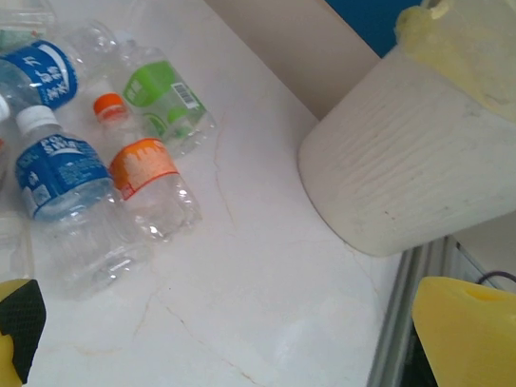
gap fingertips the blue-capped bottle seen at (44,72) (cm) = 28.9
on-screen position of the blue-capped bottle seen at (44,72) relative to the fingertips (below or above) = above
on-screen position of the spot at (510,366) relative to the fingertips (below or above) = below
